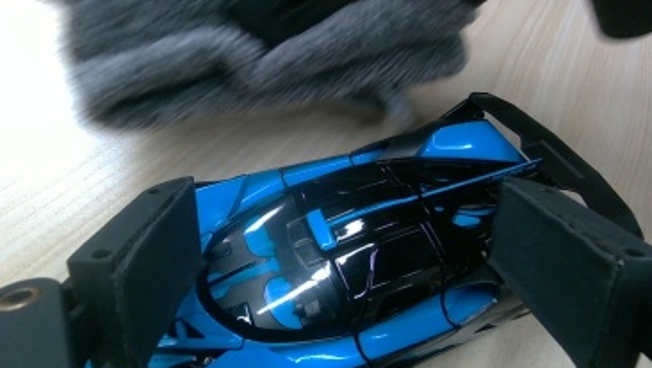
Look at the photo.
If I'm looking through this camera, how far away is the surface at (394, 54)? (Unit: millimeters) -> The surface at (394, 54) sits 131 mm from the camera.
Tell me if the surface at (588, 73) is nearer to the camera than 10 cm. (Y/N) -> N
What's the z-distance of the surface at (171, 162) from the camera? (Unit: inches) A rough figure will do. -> The estimated depth of the surface at (171, 162) from the camera is 6 in.
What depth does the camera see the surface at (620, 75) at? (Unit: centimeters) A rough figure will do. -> Along the camera's viewing axis, the surface at (620, 75) is 23 cm out.
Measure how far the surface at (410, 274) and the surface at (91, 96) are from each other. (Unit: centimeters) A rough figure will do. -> The distance from the surface at (410, 274) to the surface at (91, 96) is 11 cm.
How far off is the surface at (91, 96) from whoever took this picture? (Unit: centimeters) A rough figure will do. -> The camera sees the surface at (91, 96) at a depth of 12 cm.
